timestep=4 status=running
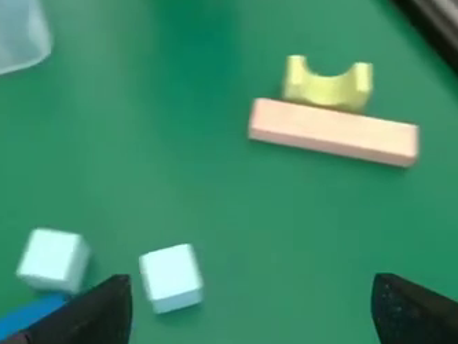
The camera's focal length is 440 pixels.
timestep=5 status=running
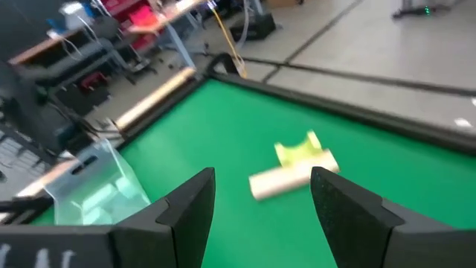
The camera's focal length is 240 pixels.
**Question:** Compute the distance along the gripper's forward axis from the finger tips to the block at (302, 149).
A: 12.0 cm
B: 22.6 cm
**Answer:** B: 22.6 cm

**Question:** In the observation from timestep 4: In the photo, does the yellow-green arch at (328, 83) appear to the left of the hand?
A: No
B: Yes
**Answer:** A: No

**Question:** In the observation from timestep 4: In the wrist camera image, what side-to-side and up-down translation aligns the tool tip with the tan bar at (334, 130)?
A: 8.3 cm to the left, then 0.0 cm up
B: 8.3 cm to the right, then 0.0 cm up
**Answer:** B: 8.3 cm to the right, then 0.0 cm up

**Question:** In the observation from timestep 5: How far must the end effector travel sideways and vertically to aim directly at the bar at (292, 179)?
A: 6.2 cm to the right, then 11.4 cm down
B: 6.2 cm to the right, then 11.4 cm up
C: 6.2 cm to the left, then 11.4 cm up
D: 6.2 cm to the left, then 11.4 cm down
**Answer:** A: 6.2 cm to the right, then 11.4 cm down

